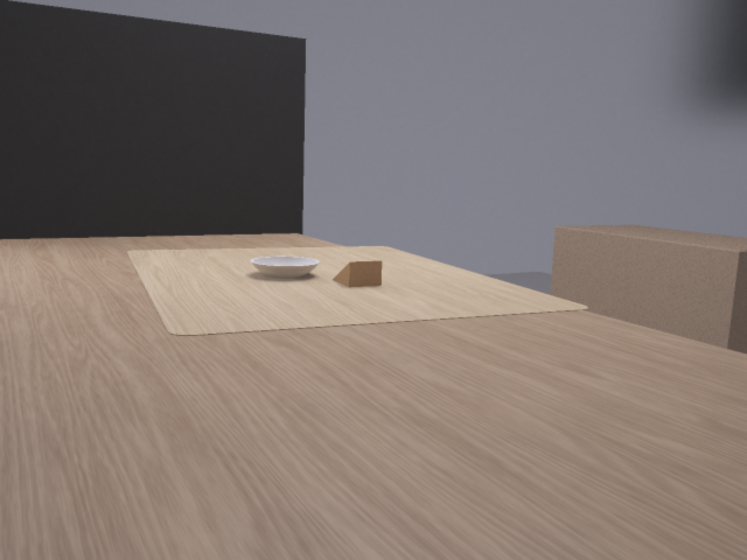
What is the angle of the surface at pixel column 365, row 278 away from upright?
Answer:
0°
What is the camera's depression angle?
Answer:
10°
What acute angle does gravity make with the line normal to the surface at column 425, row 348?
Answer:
0°
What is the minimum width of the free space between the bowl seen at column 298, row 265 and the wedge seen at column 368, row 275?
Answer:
28 millimeters
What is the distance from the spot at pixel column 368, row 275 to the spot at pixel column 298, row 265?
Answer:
127 millimeters
